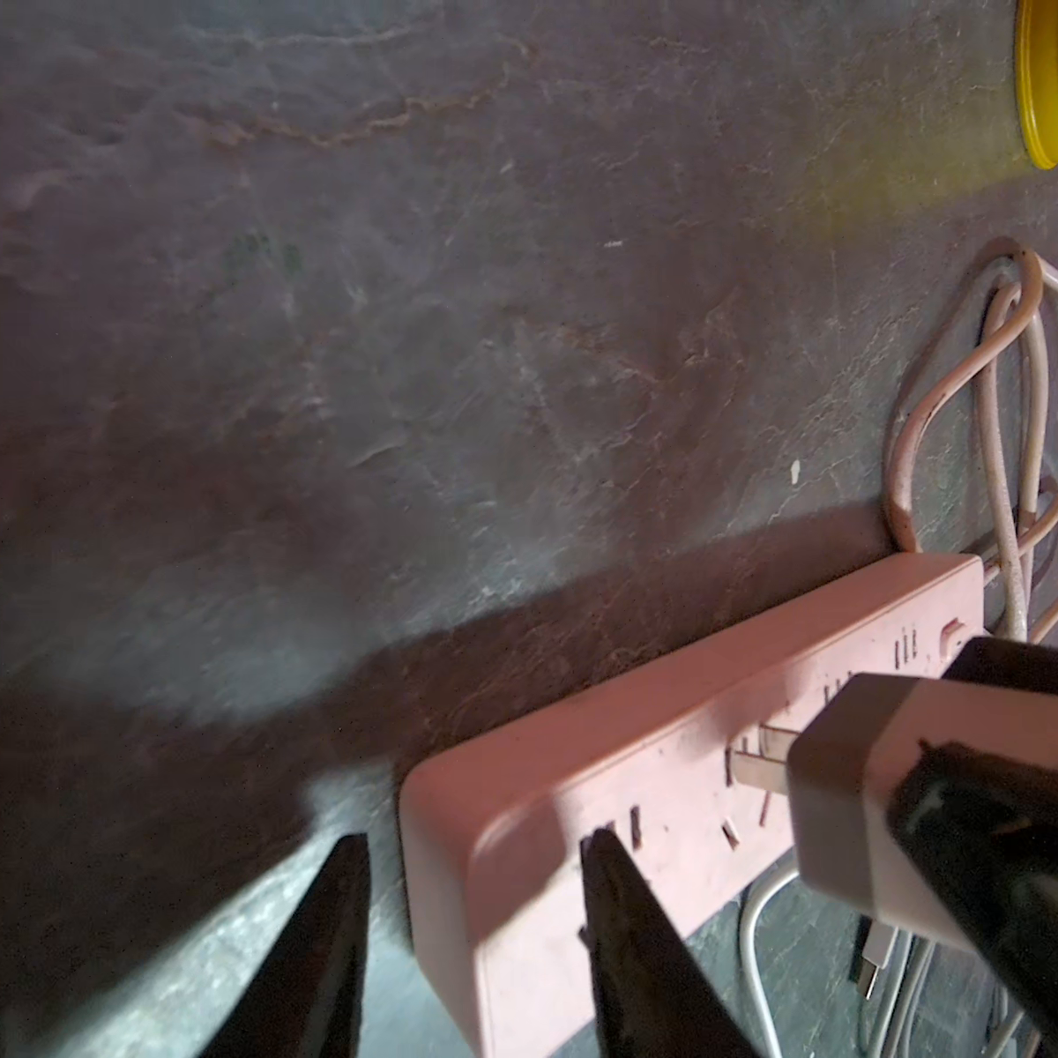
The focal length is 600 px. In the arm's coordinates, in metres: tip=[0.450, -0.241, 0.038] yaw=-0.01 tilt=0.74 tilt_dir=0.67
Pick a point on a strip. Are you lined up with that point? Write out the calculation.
Strip: at (643, 733)
Going straight down, the gripper lands at: (476, 861)
Gap right in the image ≈ 0.035 m
Gap up in the image ≈ 0.013 m
Image right, in the arm's axes = (cos(yaw), sin(yaw)) = (cos(-0.01), sin(-0.01)) = (1.000, -0.010)
Image up, in the arm's axes = (-sin(yaw), cos(yaw)) = (0.010, 1.000)
Move = gap right × image right + gap up × image up = 0.035 × (1.000, -0.010) + 0.013 × (0.010, 1.000) = (0.035, 0.013) m
Goal = tip + move = (0.450, -0.241) + (0.035, 0.013) = (0.485, -0.228) m
Length of the move = √(0.035² + 0.013²) = 0.037 m
Lined up (within 0.02 m)? 0.037 ≥ 0.02, so no
